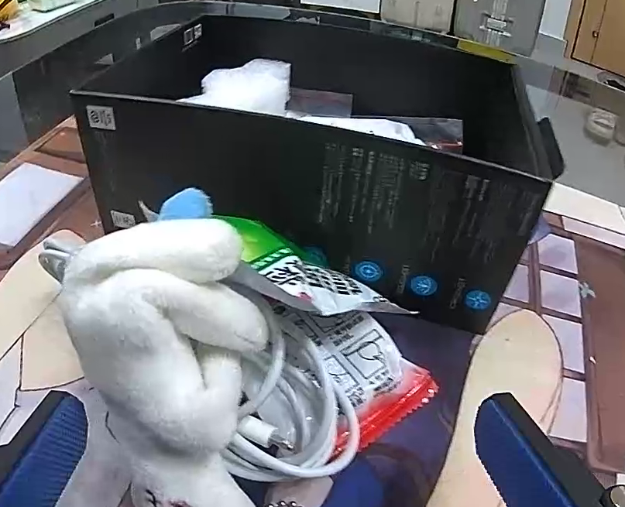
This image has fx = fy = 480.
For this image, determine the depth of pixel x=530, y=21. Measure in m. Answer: ~1.529 m
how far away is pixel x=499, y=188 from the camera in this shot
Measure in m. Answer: ~0.136 m
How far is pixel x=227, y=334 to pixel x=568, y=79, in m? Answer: ~0.534 m
